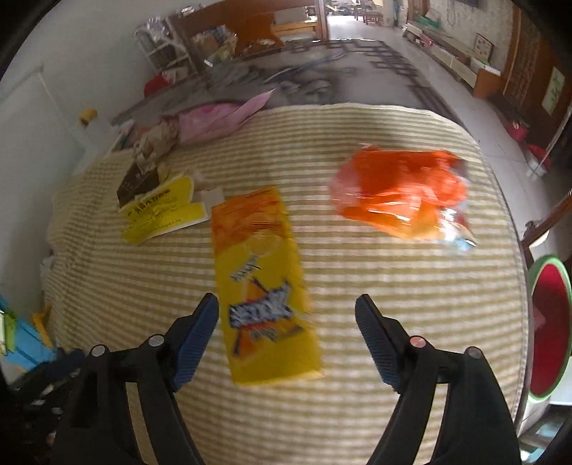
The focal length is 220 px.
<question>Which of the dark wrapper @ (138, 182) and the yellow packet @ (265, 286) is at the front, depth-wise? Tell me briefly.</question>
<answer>The yellow packet.</answer>
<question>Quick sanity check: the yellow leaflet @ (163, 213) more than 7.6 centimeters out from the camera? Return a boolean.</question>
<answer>true</answer>
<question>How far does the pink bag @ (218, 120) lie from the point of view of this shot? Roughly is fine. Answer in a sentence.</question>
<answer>I'd say 23 centimeters.</answer>
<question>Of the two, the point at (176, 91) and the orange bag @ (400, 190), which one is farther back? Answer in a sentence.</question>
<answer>The point at (176, 91) is the farther one.</answer>
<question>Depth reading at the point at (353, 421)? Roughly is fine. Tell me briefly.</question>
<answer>11 centimeters from the camera.</answer>
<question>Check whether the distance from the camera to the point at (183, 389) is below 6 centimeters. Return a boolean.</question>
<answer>false</answer>
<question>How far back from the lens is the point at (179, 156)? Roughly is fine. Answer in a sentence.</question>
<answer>The camera is 26 centimeters from the point at (179, 156).</answer>
